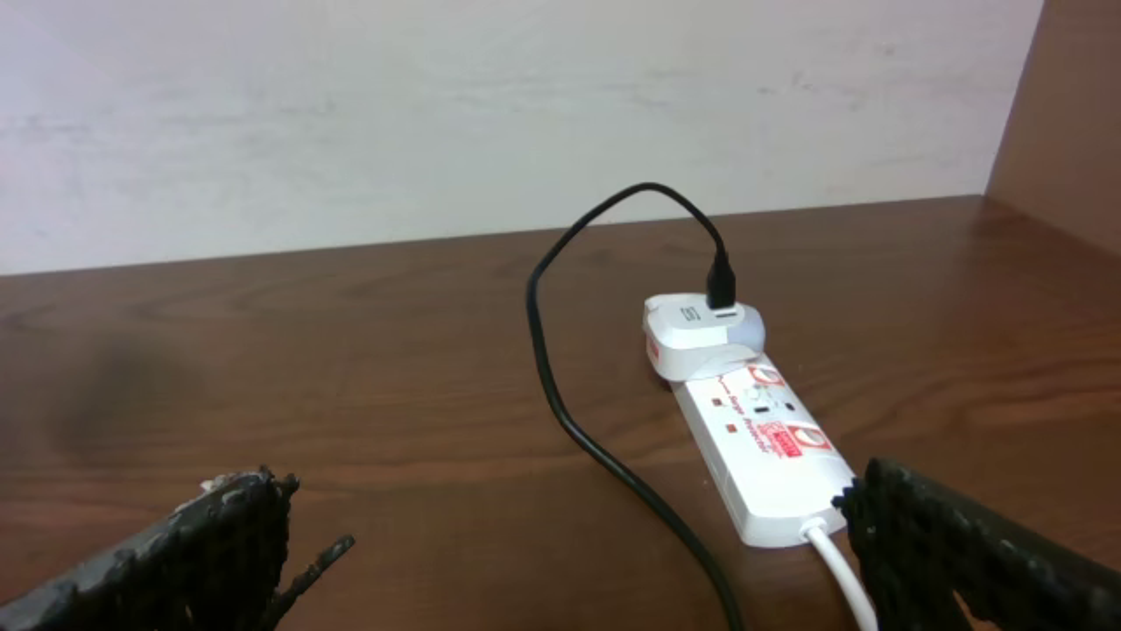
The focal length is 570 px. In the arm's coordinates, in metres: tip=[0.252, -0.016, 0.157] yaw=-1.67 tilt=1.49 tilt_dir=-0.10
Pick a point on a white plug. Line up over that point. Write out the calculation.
White plug: at (697, 333)
Spot straight below the gripper: below the picture
Gap right in the picture ≈ 0.079 m
Gap up in the picture ≈ 0.228 m
Picture right, in the arm's axes = (cos(yaw), sin(yaw)) = (cos(-1.67), sin(-1.67)) = (-0.099, -0.995)
Picture up, in the arm's axes = (-sin(yaw), cos(yaw)) = (0.995, -0.099)
Move = gap right × picture right + gap up × picture up = 0.079 × (-0.099, -0.995) + 0.228 × (0.995, -0.099) = (0.219, -0.101) m
Target = tip + move = (0.252, -0.016) + (0.219, -0.101) = (0.471, -0.117) m
Distance to move = √(0.219² + (-0.101)²) = 0.241 m
Lined up before moving (within 0.02 m)? 0.241 ≥ 0.02, so no
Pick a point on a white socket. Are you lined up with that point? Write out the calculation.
White socket: at (754, 437)
Spot straight below the gripper: below the picture
Gap right in the picture ≈ 0.099 m
Gap up in the picture ≈ 0.172 m
Picture right, in the arm's axes = (cos(yaw), sin(yaw)) = (cos(-1.67), sin(-1.67)) = (-0.099, -0.995)
Picture up, in the arm's axes = (-sin(yaw), cos(yaw)) = (0.995, -0.099)
Move = gap right × picture right + gap up × picture up = 0.099 × (-0.099, -0.995) + 0.172 × (0.995, -0.099) = (0.161, -0.116) m
Target = tip + move = (0.252, -0.016) + (0.161, -0.116) = (0.413, -0.132) m
Distance to move = √(0.161² + (-0.116)²) = 0.198 m
Lined up (within 0.02 m)? 0.198 ≥ 0.02, so no
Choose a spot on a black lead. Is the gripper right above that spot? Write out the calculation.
Black lead: at (536, 333)
Spot straight below the gripper: below the picture
Gap right in the picture ≈ -0.025 m
Gap up in the picture ≈ 0.319 m
Picture right, in the arm's axes = (cos(yaw), sin(yaw)) = (cos(-1.67), sin(-1.67)) = (-0.099, -0.995)
Picture up, in the arm's axes = (-sin(yaw), cos(yaw)) = (0.995, -0.099)
Move = gap right × picture right + gap up × picture up = -0.025 × (-0.099, -0.995) + 0.319 × (0.995, -0.099) = (0.320, -0.007) m
Target = tip + move = (0.252, -0.016) + (0.320, -0.007) = (0.572, -0.023) m
Distance to move = √(0.320² + (-0.007)²) = 0.320 m
Lined up (within 0.02 m)? 0.320 ≥ 0.02, so no
